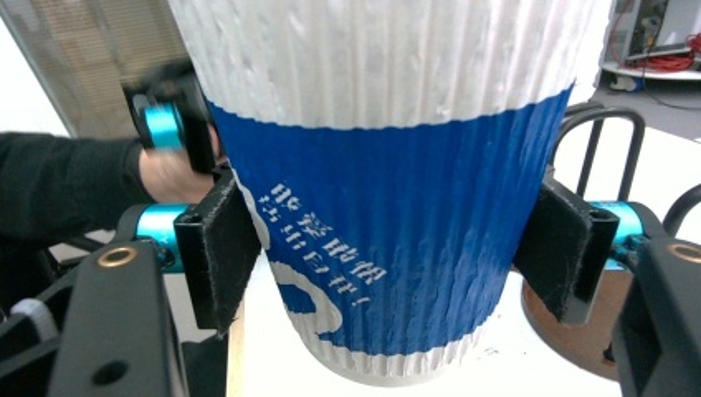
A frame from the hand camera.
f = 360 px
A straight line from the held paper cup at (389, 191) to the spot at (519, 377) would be 8 inches long.
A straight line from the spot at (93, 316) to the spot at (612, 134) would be 23 inches long.
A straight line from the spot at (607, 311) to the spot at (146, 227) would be 11 inches long.
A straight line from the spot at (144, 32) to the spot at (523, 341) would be 102 inches long.
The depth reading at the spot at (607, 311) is 9 inches.
